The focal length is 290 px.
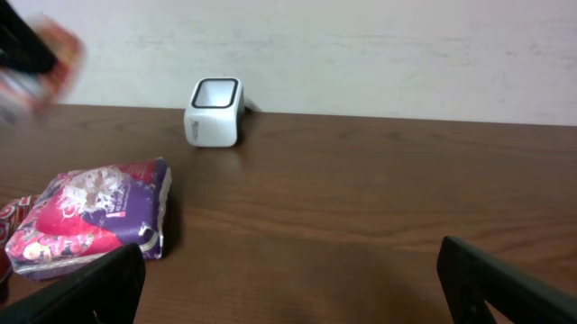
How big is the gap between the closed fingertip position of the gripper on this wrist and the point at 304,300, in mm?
188

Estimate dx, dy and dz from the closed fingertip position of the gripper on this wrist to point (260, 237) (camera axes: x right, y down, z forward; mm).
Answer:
(-28, 49, 227)

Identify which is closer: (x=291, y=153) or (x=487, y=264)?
(x=487, y=264)

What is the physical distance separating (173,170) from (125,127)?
21.3cm

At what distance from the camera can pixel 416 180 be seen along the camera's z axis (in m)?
0.407

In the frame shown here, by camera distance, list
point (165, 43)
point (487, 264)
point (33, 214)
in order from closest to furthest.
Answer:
point (487, 264)
point (33, 214)
point (165, 43)

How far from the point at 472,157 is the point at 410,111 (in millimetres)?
157

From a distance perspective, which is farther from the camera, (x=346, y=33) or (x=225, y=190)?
(x=346, y=33)

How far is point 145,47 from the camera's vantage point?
0.578 m

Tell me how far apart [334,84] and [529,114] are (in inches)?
14.51

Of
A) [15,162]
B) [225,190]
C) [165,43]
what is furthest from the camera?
[165,43]

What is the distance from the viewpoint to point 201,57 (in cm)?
57.2

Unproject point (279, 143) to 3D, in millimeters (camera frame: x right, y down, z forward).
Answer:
(-12, -30, 503)

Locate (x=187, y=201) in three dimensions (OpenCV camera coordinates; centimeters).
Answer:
(-12.6, 5.2, 37.7)

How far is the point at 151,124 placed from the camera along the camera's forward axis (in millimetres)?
576

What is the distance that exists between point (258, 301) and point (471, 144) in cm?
43.6

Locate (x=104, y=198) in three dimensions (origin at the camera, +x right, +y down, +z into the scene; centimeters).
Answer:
(-18.0, 3.7, 28.7)

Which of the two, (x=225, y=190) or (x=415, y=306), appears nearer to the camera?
(x=415, y=306)

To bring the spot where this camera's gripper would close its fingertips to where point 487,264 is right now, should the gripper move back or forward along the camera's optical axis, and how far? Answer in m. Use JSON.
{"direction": "back", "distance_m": 0.020}

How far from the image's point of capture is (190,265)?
0.958 ft

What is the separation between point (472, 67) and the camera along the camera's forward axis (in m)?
0.513

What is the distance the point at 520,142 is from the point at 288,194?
1.367 ft

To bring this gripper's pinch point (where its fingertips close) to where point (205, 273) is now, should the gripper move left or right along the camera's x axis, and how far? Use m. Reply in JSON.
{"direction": "left", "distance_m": 0.079}

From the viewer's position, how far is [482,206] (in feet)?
1.173

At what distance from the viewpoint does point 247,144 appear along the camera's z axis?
1.645 ft

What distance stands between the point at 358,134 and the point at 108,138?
0.454m

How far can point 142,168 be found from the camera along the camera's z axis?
33.5 centimetres
